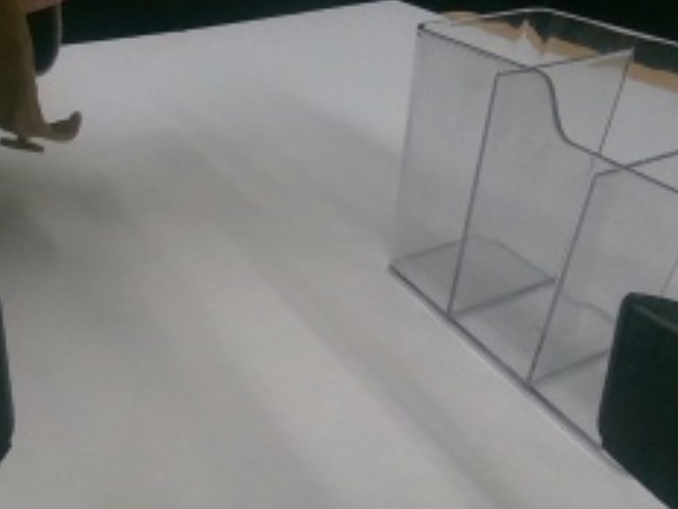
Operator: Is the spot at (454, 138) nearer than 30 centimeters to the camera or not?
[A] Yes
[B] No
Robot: A
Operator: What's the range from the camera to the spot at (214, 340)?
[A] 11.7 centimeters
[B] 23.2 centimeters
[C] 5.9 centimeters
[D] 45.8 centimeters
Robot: B
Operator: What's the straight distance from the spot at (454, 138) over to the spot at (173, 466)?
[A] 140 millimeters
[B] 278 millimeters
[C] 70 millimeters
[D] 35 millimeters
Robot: A
